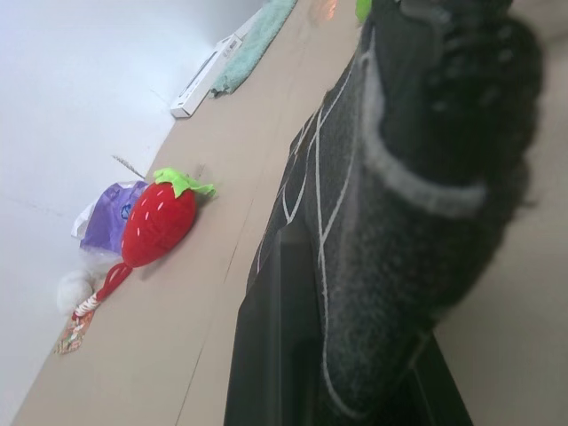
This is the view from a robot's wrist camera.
Input: How far does point 241,73 lie from the point of view of this shot? Round it.
Output: ~0.52 m
Input: depth from camera for point 192,171
Round it.
Output: ~0.46 m
Input: Range to point 224,187? Round it.
Output: ~0.36 m
Input: Depth comparison between point 325,15 and point 261,182: which is farther?
Output: Point 325,15
Input: How far is point 241,73 located from point 325,15? Round it.
Output: ~0.15 m
Input: Less than 0.08 m from the camera: is that where point 399,278 is? True or false?
Output: True
Input: Please compute the straight-line distance between point 192,171 and point 163,286. Round it.
Output: ~0.17 m
Input: point 163,286 further than 0.2 m from cam
True or false?
Output: True
